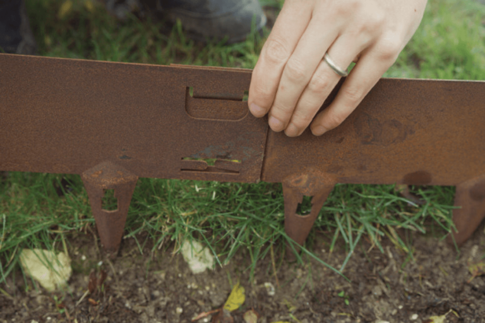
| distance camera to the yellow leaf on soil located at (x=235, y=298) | 42.2 cm |
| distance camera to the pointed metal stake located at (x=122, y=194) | 38.7 cm |
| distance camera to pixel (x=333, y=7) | 32.6 cm |
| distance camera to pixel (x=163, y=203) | 44.2 cm |
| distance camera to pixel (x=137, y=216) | 44.5 cm |
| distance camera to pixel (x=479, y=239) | 44.6 cm |
